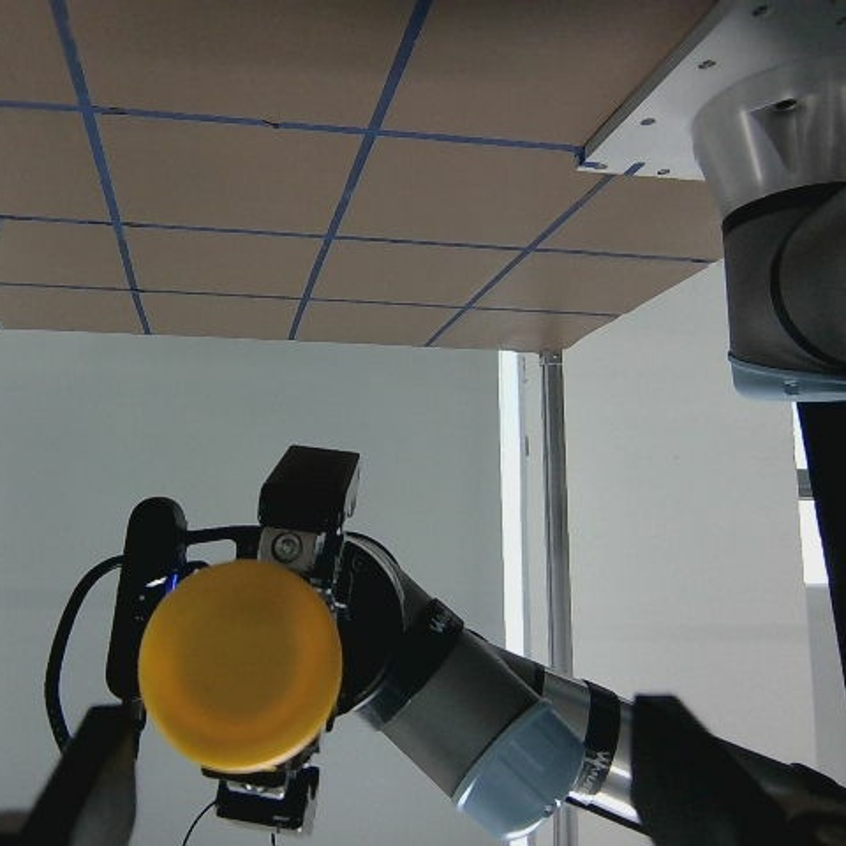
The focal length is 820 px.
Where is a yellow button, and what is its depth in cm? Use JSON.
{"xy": [240, 647], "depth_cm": 16.5}
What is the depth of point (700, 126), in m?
0.646
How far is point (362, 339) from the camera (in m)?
1.406
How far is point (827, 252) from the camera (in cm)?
49.5
